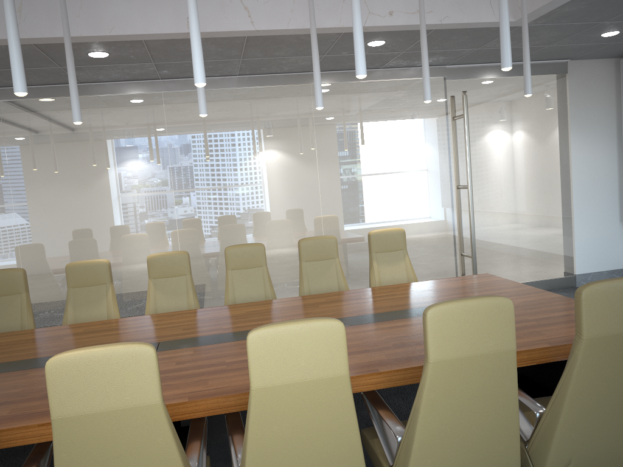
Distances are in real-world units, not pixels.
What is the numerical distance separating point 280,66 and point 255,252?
2.63 metres

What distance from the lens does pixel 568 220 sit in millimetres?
8405

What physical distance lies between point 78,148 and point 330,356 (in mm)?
5818

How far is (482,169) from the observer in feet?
26.5

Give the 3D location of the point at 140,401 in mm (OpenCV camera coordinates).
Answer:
(-704, 691, 2216)

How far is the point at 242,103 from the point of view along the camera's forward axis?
24.0 feet

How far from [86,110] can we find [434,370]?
6.11 metres

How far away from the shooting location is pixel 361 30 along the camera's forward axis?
3.35 m

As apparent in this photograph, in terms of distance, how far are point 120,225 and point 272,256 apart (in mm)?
2077

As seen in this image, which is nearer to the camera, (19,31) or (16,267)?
(19,31)

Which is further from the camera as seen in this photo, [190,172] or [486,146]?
[486,146]

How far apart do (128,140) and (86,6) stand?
2393 mm

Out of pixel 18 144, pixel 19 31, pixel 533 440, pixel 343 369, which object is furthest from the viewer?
pixel 18 144

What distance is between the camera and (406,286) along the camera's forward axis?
5322 mm

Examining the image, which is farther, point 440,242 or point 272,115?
point 440,242

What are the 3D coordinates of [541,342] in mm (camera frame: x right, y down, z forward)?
(1420, 674, 3327)

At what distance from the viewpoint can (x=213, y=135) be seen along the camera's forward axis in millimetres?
7289

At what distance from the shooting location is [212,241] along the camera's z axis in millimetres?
7396

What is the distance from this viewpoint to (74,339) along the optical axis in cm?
437

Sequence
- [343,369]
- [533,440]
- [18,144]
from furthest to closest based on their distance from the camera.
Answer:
[18,144], [533,440], [343,369]

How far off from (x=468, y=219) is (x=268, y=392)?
6375 millimetres

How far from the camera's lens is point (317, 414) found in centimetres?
241

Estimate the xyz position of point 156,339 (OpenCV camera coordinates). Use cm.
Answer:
(-120, 82, 418)
